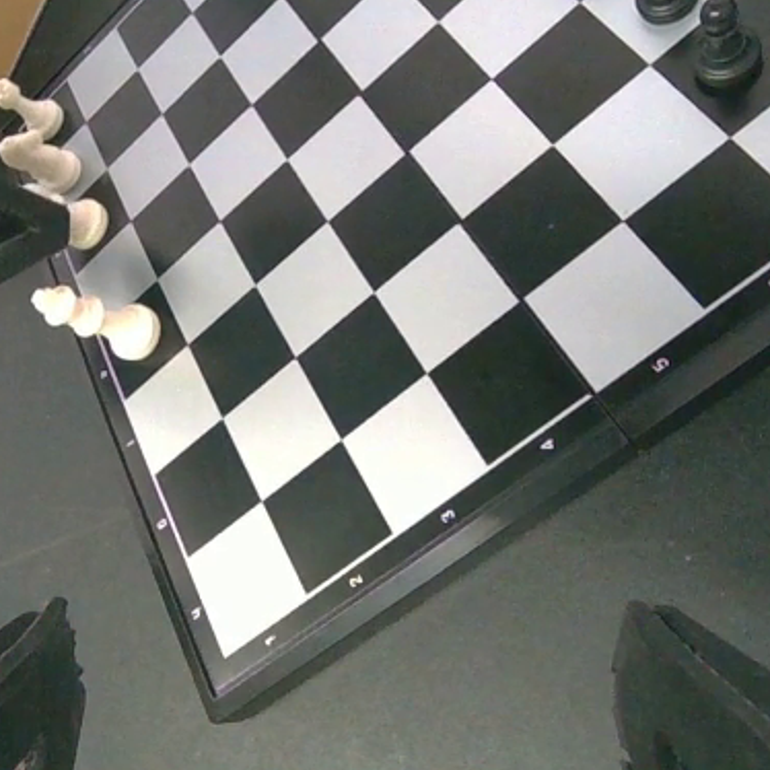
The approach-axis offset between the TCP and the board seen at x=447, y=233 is 15.4 cm.
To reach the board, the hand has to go right.
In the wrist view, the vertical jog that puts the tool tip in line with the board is 0.6 cm up.
